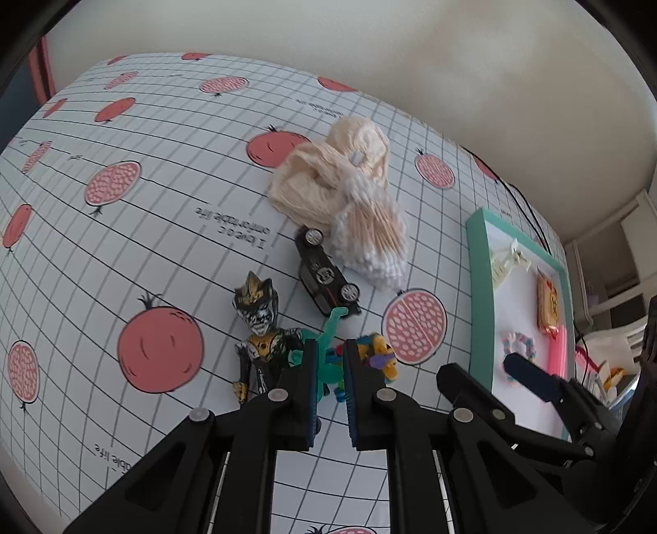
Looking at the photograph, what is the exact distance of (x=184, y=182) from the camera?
18.9cm

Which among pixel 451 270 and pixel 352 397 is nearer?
pixel 352 397

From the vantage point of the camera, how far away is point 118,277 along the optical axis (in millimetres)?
147

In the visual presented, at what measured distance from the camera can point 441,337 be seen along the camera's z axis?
20.3 centimetres

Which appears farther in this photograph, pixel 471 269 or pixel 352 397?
pixel 471 269

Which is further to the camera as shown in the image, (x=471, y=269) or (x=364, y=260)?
(x=471, y=269)

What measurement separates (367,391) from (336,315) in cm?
6.7

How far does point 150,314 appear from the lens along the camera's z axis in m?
0.148

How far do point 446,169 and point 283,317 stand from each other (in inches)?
11.60

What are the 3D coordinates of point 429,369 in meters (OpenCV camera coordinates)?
(0.085, 0.072, 0.190)

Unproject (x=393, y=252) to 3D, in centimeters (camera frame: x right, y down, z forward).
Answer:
(5.0, -2.3, 18.5)

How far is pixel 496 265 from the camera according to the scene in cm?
22.5

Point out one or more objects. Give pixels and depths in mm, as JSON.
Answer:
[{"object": "pomegranate-print tablecloth", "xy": [144, 247], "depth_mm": 161}, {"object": "multicoloured small toy", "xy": [378, 353], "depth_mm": 147}, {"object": "green dinosaur toy", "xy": [331, 374], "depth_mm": 122}]

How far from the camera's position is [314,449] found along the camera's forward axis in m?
0.147

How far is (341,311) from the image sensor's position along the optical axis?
0.147m

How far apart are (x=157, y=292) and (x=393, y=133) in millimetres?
332

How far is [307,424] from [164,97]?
40.4cm

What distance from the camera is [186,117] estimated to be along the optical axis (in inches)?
8.59
